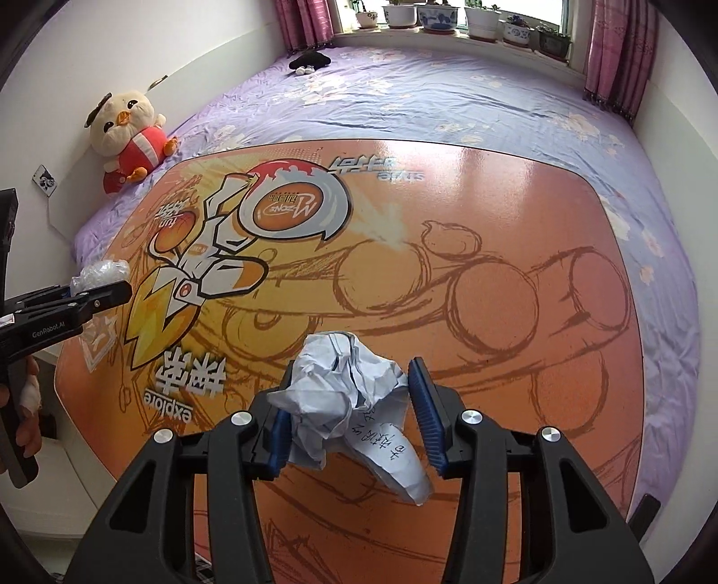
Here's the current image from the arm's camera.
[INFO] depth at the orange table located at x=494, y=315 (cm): 14.7
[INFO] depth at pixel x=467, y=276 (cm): 16.2
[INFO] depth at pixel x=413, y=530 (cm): 9.7
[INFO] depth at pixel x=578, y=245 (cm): 16.0
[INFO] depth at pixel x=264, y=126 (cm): 83.5
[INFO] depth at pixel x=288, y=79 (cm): 109.0
